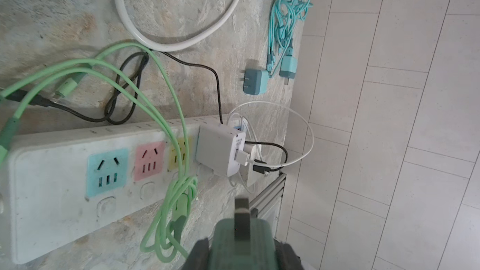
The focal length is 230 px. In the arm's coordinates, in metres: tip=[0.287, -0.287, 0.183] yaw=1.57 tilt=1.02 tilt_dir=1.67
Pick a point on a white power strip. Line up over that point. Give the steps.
White power strip: pixel (61, 185)
Where the gripper would land: (60, 155)
Offset right in the image ≈ -0.005 m
Offset up in the image ≈ -0.021 m
Image right, in the arm's axes = (cos(yaw), sin(yaw)) = (cos(1.57), sin(1.57)) = (0.001, 1.000)
Image up, in the arm's axes = (-sin(yaw), cos(yaw)) = (-1.000, 0.001)
Move = offset right × image right + offset up × image up = -0.005 × (0.001, 1.000) + (-0.021) × (-1.000, 0.001) = (0.021, -0.005) m
Goal = tip + move = (0.287, -0.287) + (0.021, -0.005) = (0.308, -0.292) m
Length of the move = √(0.021² + (-0.005)²) = 0.022 m
Lined up before the move (within 0.02 m)? 0.022 ≥ 0.02, so no
